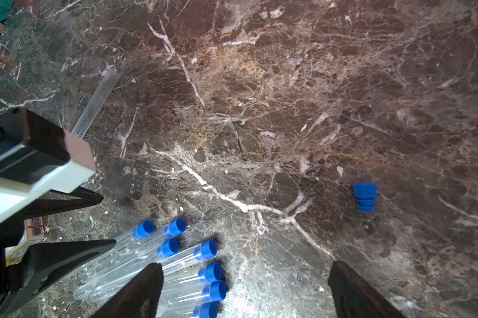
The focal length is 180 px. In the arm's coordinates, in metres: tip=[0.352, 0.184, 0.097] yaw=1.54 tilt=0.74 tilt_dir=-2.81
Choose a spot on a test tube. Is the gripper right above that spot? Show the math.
Test tube: at (184, 315)
Spot straight below the gripper: (271, 244)
Offset right in the image ~ -0.093 m
Offset up in the image ~ -0.072 m
Image right, in the arm's axes = (cos(yaw), sin(yaw)) = (cos(1.54), sin(1.54)) = (0.031, 1.000)
Image up, in the arm's axes = (-sin(yaw), cos(yaw)) = (-1.000, 0.031)
Move = offset right * image right + offset up * image up = -0.093 * (0.031, 1.000) + (-0.072) * (-1.000, 0.031) = (0.069, -0.095) m
Target = tip + move = (0.352, 0.184) + (0.069, -0.095) = (0.421, 0.089) m
Distance to move = sqrt(0.069**2 + (-0.095)**2) = 0.117 m
Lined up (within 0.02 m)? 0.117 >= 0.02, so no
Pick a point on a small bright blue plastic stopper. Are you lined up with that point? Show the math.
Small bright blue plastic stopper: at (168, 249)
Spot straight below the gripper: (271, 244)
Offset right in the image ~ -0.106 m
Offset up in the image ~ -0.008 m
Image right, in the arm's axes = (cos(yaw), sin(yaw)) = (cos(1.54), sin(1.54)) = (0.031, 1.000)
Image up, in the arm's axes = (-sin(yaw), cos(yaw)) = (-1.000, 0.031)
Move = offset right * image right + offset up * image up = -0.106 * (0.031, 1.000) + (-0.008) * (-1.000, 0.031) = (0.005, -0.106) m
Target = tip + move = (0.352, 0.184) + (0.005, -0.106) = (0.357, 0.078) m
Distance to move = sqrt(0.005**2 + (-0.106)**2) = 0.106 m
Lined up (within 0.02 m)? 0.106 >= 0.02, so no
